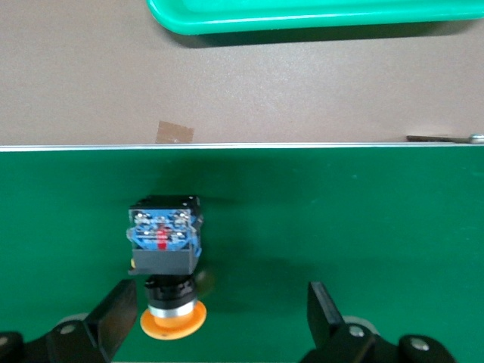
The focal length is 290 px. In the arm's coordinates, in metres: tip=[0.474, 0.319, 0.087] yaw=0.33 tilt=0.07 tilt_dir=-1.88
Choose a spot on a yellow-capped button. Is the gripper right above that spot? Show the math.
Yellow-capped button: at (165, 252)
Spot straight below the gripper: (227, 270)
Gap right in the picture: about -0.030 m
Gap up in the picture: about 0.025 m
Picture right, in the arm's axes = (cos(yaw), sin(yaw)) = (cos(0.33), sin(0.33)) = (0.946, 0.324)
Picture up, in the arm's axes = (-sin(yaw), cos(yaw)) = (-0.324, 0.946)
Move = gap right * picture right + gap up * picture up = -0.030 * (0.946, 0.324) + 0.025 * (-0.324, 0.946) = (-0.036, 0.014) m
Goal = tip + move = (0.474, 0.319) + (-0.036, 0.014) = (0.438, 0.333) m
Length of the move = sqrt((-0.036)^2 + 0.014^2) = 0.039 m
Lined up (within 0.02 m)? 0.039 >= 0.02, so no
